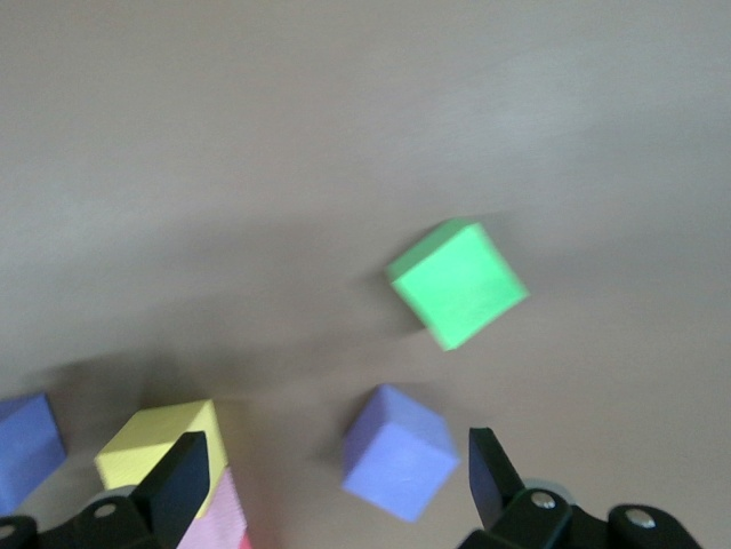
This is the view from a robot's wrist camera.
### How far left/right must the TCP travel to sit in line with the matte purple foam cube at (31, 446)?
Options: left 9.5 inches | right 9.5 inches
left 9.5 inches

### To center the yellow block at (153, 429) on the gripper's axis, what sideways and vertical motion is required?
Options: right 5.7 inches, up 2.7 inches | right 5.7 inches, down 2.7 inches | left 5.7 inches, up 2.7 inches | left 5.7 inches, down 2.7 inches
left 5.7 inches, down 2.7 inches

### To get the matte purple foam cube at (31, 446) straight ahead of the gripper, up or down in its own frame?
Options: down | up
down

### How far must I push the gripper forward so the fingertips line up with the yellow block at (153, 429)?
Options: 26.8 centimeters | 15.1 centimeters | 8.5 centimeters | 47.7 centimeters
15.1 centimeters

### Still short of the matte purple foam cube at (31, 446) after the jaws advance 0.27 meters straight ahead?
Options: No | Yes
No

